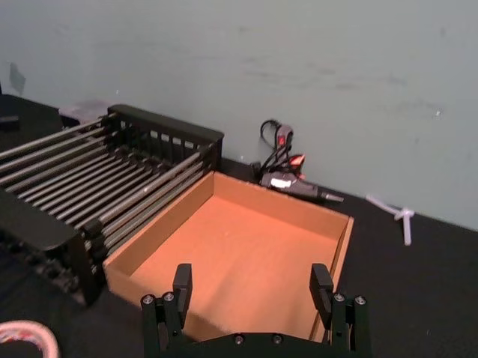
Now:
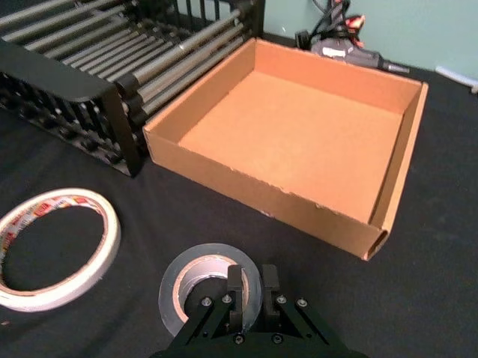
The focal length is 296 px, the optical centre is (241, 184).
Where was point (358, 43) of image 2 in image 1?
[300, 176]
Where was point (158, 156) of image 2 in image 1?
[114, 287]
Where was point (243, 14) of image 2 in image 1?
[203, 155]
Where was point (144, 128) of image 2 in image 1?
[103, 262]
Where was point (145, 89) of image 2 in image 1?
[108, 228]
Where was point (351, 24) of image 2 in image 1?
[293, 161]
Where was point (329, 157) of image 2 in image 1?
[272, 285]
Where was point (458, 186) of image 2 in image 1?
[384, 313]
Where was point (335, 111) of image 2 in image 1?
[280, 237]
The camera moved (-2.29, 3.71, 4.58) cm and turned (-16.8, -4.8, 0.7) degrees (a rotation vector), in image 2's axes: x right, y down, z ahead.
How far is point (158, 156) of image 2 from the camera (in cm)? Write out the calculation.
Match in image 1: (114, 287)
Lens distortion: small
Without the rotation = (114, 287) rotated by (16.8, 4.8, -0.7) degrees = (149, 196)
Disparity in y = 196 - 156 = 40 px
Pixels from centre = 196 - 184 = 12 px
Depth = (focal length · move down - pixels from centre · move ahead) / disparity = (296 · 3.71 - 12 · 4.58) / 40 = (1098.16 - 54.96) / 40 = 1043.2 / 40 = 26.1 cm
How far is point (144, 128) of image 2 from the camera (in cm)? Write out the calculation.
Match in image 1: (103, 262)
Lens distortion: small
Without the rotation = (103, 262) rotated by (16.8, 4.8, -0.7) degrees = (136, 174)
Disparity in y = 174 - 128 = 46 px
Pixels from centre = 174 - 184 = -10 px
Depth = (focal length · move down - pixels from centre · move ahead) / disparity = (296 · 3.71 - (-10) · 4.58) / 46 = (1098.16 - (-45.8)) / 46 = 1143.96 / 46 = 24.9 cm
